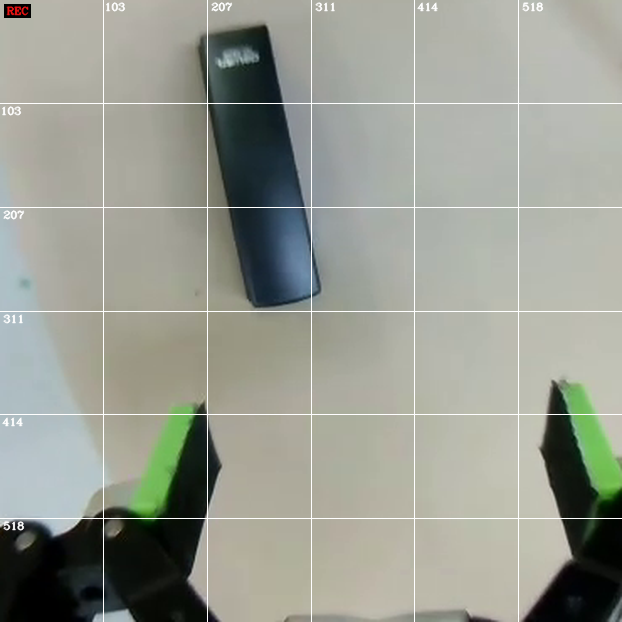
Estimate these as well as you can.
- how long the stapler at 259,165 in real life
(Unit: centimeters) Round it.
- 11 cm
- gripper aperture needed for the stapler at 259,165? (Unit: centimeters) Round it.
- 3 cm
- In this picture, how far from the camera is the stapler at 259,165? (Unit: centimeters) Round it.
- 23 cm
